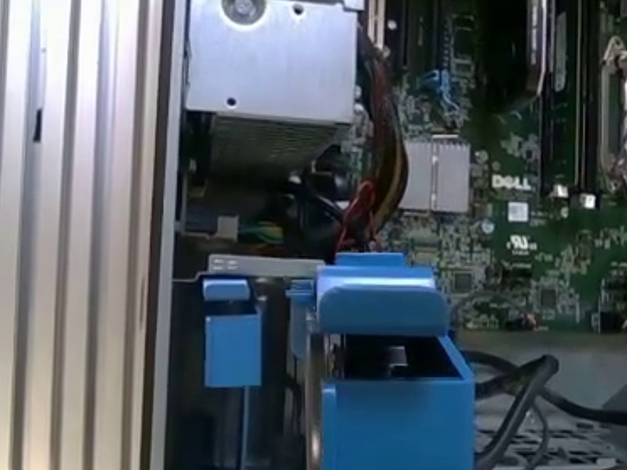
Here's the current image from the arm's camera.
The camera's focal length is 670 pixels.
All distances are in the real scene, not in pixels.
Straight-line distance, point (459, 106) to point (221, 182): 15.4 cm.
The range from the camera to point (16, 69) is 38.5 cm.
Along the camera's viewing axis, point (459, 106) is 41.3 cm out.
